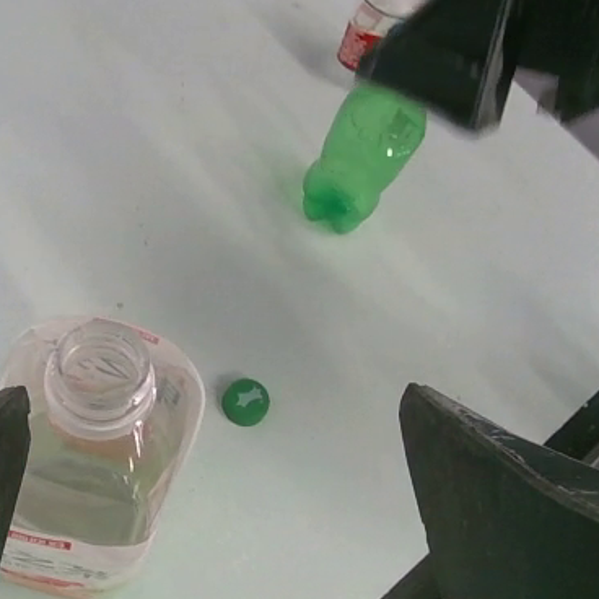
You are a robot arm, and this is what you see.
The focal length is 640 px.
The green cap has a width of 3 centimeters.
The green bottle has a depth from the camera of 42 centimeters.
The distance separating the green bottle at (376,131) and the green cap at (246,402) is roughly 20 centimeters.
